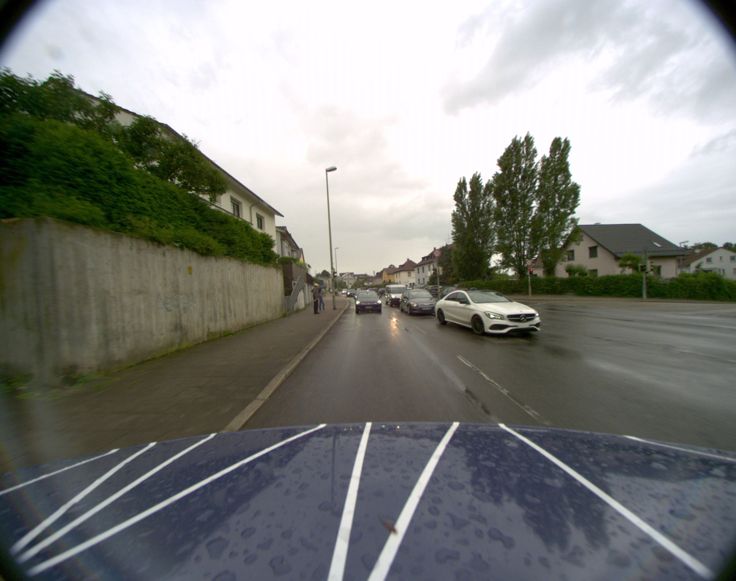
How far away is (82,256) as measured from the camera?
4.43 m

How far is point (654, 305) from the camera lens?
16.1m

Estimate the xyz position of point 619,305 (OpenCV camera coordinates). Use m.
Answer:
(15.88, 0.76, 16.41)

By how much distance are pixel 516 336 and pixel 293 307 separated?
13143 mm

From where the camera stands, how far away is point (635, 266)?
80.9ft

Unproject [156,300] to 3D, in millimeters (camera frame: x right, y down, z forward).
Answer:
(-4871, 155, 5904)

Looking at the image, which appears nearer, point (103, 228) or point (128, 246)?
point (103, 228)

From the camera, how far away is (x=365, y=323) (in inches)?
487

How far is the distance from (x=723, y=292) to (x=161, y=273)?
38965mm

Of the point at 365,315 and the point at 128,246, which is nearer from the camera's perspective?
the point at 128,246

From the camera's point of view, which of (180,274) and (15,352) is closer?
(15,352)

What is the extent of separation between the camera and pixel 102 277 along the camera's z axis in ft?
15.6

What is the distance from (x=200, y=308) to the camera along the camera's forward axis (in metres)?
7.44

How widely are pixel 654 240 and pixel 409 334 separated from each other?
4041cm

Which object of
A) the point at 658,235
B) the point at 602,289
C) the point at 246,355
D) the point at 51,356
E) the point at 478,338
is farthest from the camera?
the point at 658,235

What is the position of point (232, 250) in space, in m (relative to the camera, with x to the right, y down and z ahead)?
(-5.44, -1.72, 10.31)

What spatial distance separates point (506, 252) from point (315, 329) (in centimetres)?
2373

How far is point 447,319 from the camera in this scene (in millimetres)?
10066

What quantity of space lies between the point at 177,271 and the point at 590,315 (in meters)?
16.6

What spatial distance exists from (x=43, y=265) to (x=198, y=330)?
366 cm

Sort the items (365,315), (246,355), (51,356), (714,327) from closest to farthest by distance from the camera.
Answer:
(51,356) < (246,355) < (714,327) < (365,315)

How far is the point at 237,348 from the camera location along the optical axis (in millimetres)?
7269

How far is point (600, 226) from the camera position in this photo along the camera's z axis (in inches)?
1298
